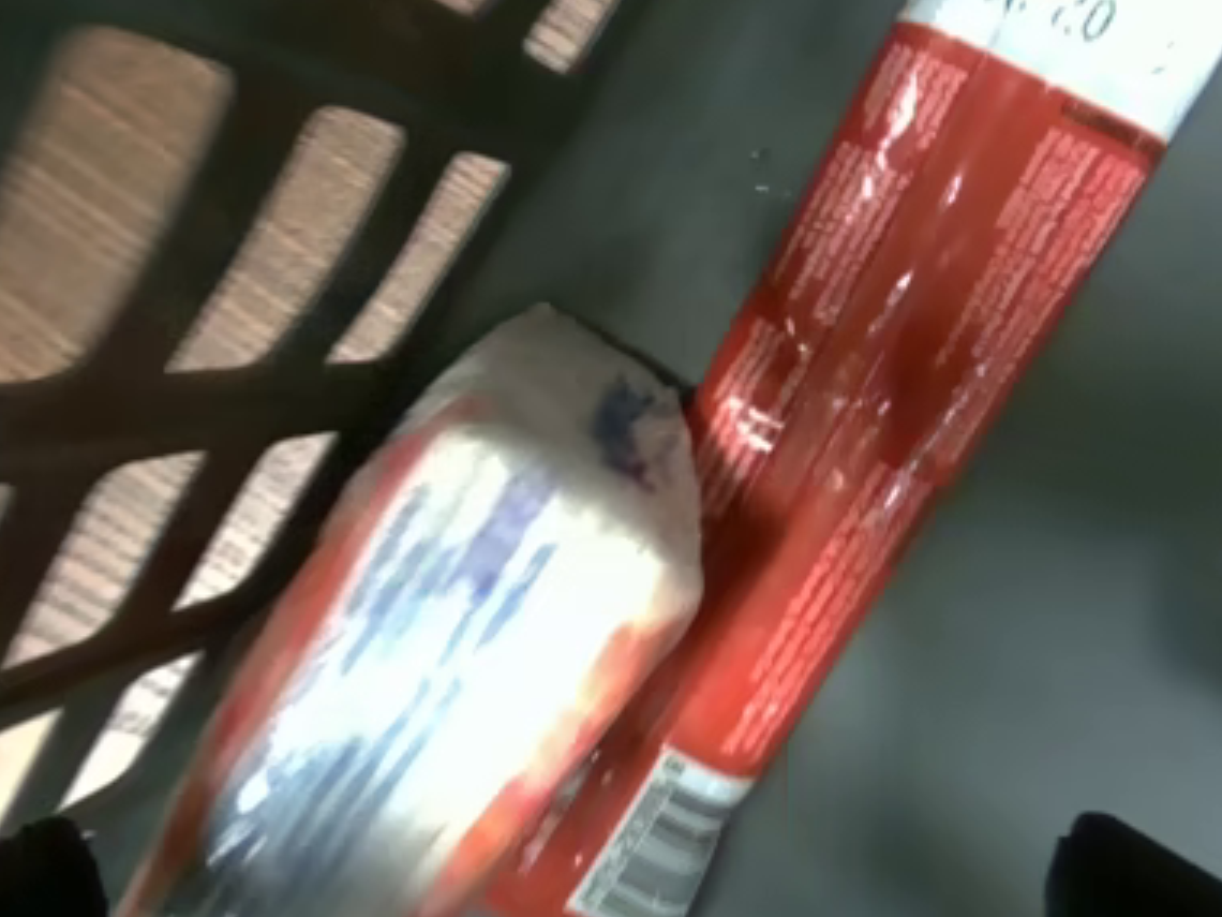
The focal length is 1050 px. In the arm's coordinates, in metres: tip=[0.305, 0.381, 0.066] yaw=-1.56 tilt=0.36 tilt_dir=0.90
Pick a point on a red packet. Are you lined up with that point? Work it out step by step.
Red packet: at (930, 339)
Spot straight below the gripper: (643, 728)
Offset right in the image ≈ 0.030 m
Offset up in the image ≈ 0.047 m
Image right, in the arm's axes = (cos(yaw), sin(yaw)) = (cos(-1.56), sin(-1.56)) = (0.011, -1.000)
Image up, in the arm's axes = (-sin(yaw), cos(yaw)) = (1.000, 0.011)
Move = offset right · image right + offset up · image up = 0.030 · (0.011, -1.000) + 0.047 · (1.000, 0.011) = (0.047, -0.029) m
Goal = tip + move = (0.305, 0.381) + (0.047, -0.029) = (0.352, 0.352) m
Distance to move = √(0.047² + (-0.029)²) = 0.055 m
Lined up (within 0.02 m)? 0.055 ≥ 0.02, so no
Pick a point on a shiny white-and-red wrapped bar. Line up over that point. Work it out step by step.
Shiny white-and-red wrapped bar: at (432, 693)
Spot straight below the gripper: (643, 728)
Offset right in the image ≈ -0.010 m
Offset up in the image ≈ 0.018 m
Image right, in the arm's axes = (cos(yaw), sin(yaw)) = (cos(-1.56), sin(-1.56)) = (0.011, -1.000)
Image up, in the arm's axes = (-sin(yaw), cos(yaw)) = (1.000, 0.011)
Move = offset right · image right + offset up · image up = -0.010 · (0.011, -1.000) + 0.018 · (1.000, 0.011) = (0.018, 0.010) m
Goal = tip + move = (0.305, 0.381) + (0.018, 0.010) = (0.323, 0.391) m
Distance to move = √(0.018² + 0.010²) = 0.021 m
Already lined up (within 0.02 m)? 0.021 ≥ 0.02, so no
